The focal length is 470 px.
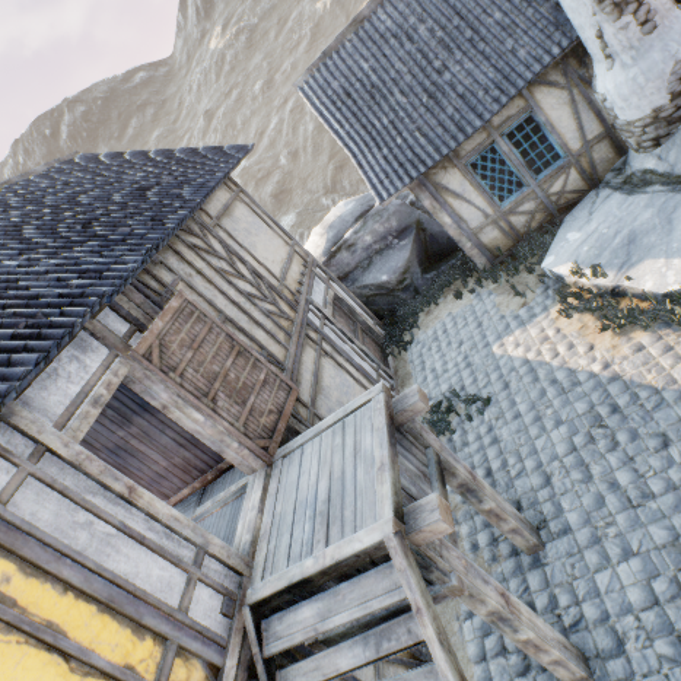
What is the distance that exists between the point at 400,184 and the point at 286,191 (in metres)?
35.4

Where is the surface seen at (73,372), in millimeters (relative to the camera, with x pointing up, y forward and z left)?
(-308, 4522, 2666)

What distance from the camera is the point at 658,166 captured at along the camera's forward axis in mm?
8354

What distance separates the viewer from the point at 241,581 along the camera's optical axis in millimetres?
4772

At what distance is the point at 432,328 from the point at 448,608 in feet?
20.0

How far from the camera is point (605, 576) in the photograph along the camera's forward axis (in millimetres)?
5631

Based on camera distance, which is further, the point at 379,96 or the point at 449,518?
the point at 379,96

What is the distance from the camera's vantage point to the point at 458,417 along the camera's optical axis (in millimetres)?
8806

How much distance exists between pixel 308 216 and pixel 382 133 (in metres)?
28.0

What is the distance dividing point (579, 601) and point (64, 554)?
17.4 feet

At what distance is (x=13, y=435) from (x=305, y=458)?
9.61ft

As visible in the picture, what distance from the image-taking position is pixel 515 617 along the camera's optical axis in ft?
15.0

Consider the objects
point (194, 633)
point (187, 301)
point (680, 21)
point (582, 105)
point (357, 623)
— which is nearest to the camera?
point (194, 633)

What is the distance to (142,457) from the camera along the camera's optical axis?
6.96m

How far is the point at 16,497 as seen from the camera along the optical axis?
357 centimetres

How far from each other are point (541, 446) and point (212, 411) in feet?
15.7

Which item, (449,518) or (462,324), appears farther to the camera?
(462,324)

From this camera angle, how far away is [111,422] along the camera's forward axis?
6.58 metres

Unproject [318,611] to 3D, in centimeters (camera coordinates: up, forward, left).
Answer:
(-225, 414, 20)

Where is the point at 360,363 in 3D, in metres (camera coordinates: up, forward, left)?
(-0.45, 10.04, -0.41)

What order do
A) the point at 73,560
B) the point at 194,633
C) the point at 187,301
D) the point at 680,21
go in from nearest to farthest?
the point at 73,560
the point at 194,633
the point at 187,301
the point at 680,21

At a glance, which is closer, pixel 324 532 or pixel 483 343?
pixel 324 532

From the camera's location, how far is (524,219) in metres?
10.4
